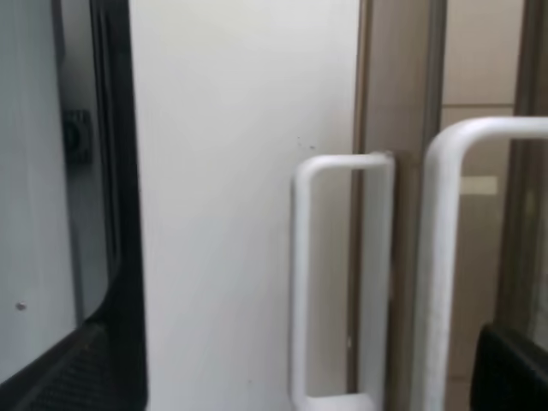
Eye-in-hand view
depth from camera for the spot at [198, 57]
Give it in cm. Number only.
31
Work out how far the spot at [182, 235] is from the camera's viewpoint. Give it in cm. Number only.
33
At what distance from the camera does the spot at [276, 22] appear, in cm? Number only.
31
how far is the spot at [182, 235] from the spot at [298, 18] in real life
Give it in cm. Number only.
15
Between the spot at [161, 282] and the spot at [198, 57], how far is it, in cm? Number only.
14
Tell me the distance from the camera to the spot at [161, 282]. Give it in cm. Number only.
34
